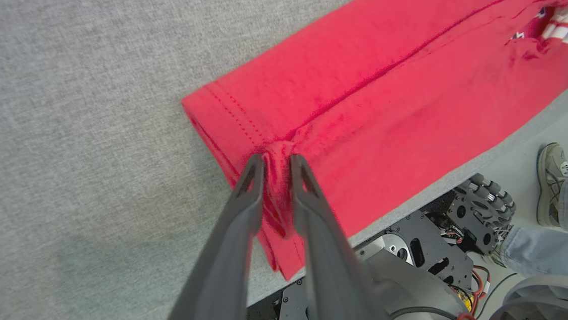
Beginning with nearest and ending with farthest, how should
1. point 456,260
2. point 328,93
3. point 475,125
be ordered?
point 328,93 < point 475,125 < point 456,260

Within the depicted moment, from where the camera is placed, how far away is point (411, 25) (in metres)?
0.149

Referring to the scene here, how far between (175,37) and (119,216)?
91mm

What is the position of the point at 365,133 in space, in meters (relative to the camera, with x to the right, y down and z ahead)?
(0.047, -0.016, 0.144)

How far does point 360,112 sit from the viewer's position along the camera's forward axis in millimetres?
137

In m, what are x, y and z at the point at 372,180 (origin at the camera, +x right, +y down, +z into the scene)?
(0.057, 0.013, 0.163)

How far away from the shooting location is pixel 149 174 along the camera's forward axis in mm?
117

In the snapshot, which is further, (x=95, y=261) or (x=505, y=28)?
(x=505, y=28)

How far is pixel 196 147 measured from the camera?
12.3 centimetres

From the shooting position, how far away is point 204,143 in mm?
124

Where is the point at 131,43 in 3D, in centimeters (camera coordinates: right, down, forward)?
(-6.9, -5.3, 10.4)

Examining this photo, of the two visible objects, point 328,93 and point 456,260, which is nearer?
point 328,93

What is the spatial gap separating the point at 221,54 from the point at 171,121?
0.042m

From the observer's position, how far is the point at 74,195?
10.7 centimetres

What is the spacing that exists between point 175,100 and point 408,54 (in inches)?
5.49

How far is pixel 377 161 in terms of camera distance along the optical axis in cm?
16.0

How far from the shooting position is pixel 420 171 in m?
0.179

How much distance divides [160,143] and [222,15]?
7.0cm

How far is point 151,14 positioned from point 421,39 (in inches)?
6.11

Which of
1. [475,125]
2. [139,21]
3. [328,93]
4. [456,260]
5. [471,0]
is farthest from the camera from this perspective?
[456,260]

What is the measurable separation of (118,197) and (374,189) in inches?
5.87

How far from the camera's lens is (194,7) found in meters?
0.111

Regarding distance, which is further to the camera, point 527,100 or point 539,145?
point 539,145
